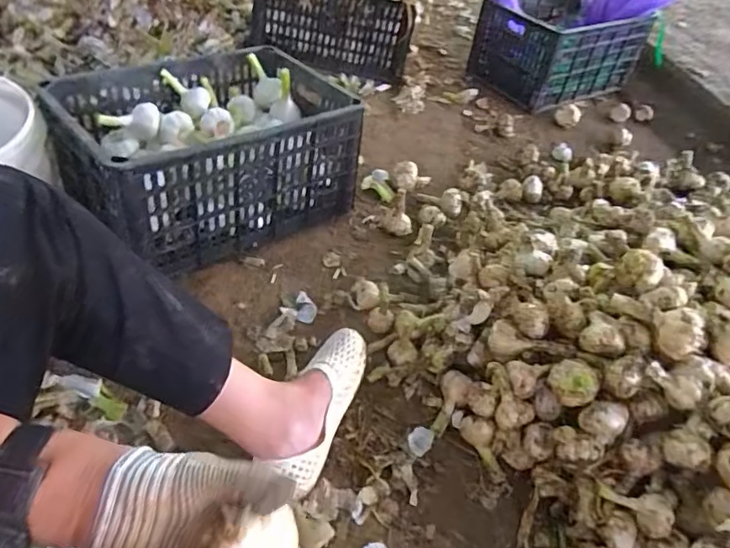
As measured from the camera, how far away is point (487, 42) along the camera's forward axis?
1.487 meters

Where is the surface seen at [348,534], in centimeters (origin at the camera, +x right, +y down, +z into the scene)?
(-1.9, 30.6, 62.5)

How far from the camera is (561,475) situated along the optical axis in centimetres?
67.2

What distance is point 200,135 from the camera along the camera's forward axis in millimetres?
904

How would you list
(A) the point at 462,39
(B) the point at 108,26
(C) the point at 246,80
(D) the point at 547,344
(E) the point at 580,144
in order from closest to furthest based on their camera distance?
(D) the point at 547,344 → (C) the point at 246,80 → (B) the point at 108,26 → (E) the point at 580,144 → (A) the point at 462,39

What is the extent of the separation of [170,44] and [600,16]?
1203 millimetres

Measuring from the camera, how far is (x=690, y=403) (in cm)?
61.0

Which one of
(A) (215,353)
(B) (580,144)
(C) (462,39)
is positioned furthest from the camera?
(C) (462,39)

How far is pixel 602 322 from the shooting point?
26.82 inches

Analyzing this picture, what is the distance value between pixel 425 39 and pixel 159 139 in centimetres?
124.6

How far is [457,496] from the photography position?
0.688 meters

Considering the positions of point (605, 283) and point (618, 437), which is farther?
point (605, 283)

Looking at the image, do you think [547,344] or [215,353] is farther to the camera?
[547,344]

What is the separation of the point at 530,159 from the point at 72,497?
3.823 feet

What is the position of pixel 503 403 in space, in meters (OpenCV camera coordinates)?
(0.176, 0.165, 0.675)

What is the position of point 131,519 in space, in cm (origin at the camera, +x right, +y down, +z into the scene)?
(-13.7, 14.3, 31.1)

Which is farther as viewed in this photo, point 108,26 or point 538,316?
point 108,26

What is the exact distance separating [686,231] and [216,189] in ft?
2.366

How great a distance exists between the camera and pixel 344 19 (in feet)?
4.502

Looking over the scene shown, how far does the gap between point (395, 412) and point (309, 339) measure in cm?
16.8

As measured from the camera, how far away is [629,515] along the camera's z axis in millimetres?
604

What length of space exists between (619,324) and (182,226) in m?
0.623

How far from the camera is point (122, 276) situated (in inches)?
20.10
